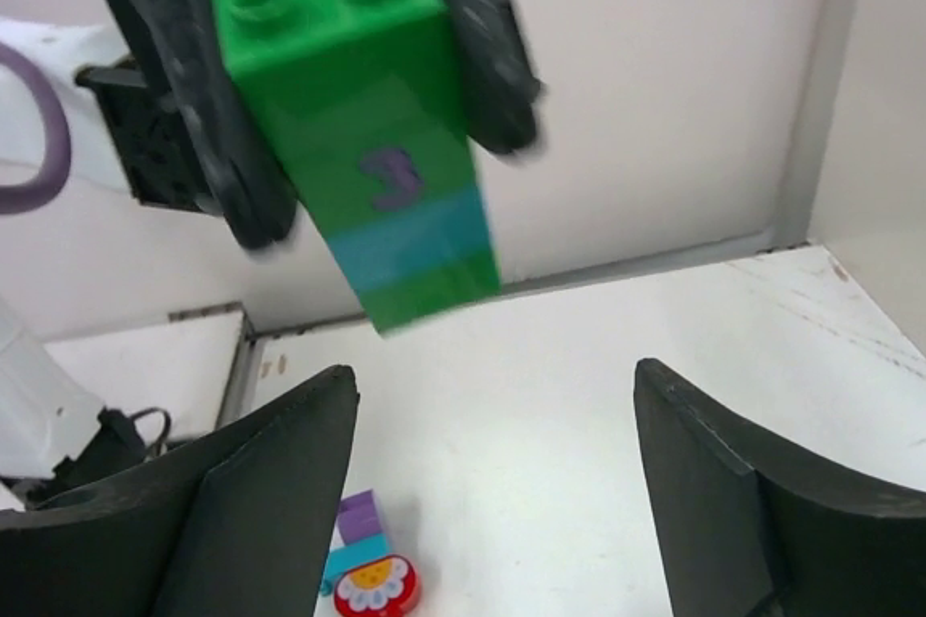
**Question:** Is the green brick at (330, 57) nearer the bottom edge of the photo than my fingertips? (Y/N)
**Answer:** N

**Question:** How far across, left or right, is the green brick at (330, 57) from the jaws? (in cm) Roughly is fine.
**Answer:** 2 cm left

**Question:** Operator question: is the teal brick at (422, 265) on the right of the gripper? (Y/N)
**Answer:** N

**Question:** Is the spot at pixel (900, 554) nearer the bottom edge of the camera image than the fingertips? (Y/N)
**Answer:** Y

